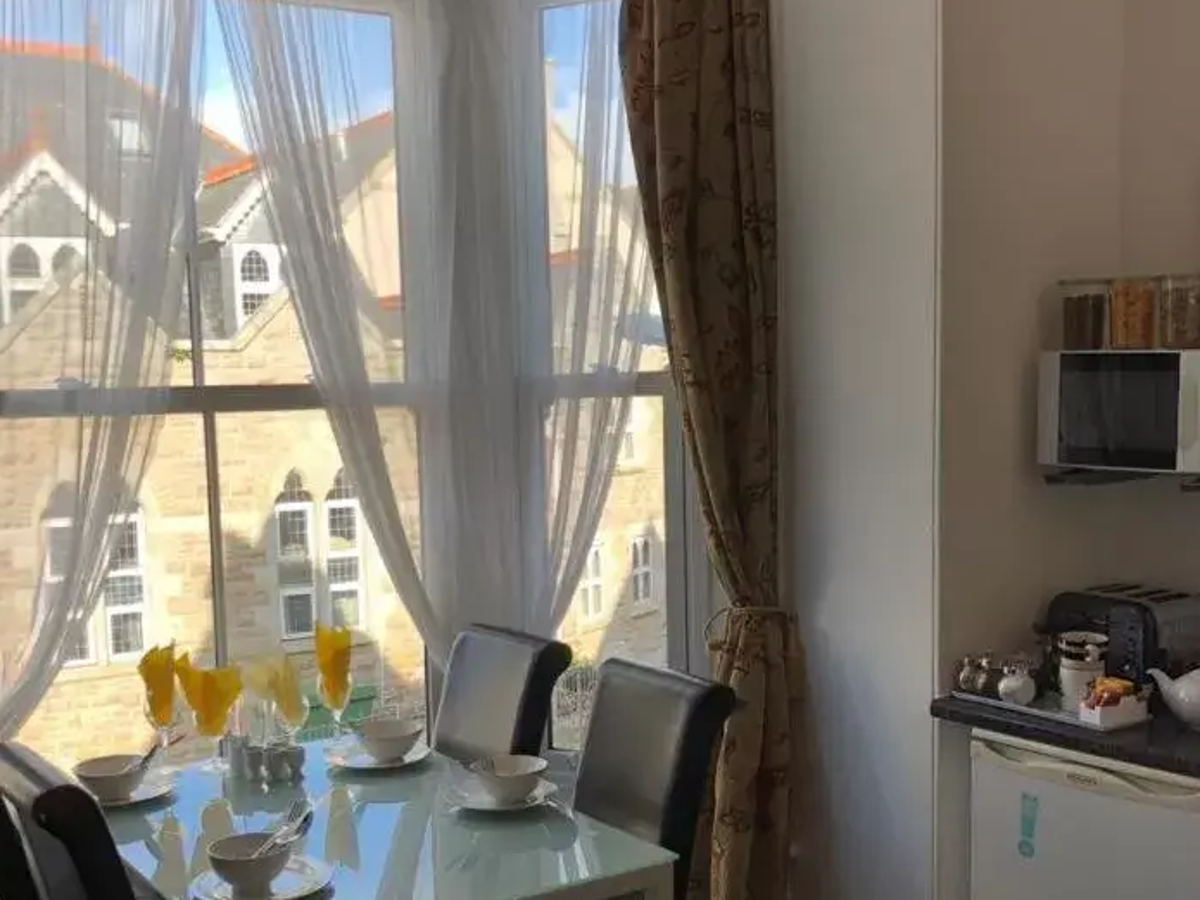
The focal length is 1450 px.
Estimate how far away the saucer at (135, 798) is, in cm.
284.3
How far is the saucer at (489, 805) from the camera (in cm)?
270.7
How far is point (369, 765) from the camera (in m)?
3.02
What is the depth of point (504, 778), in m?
2.67
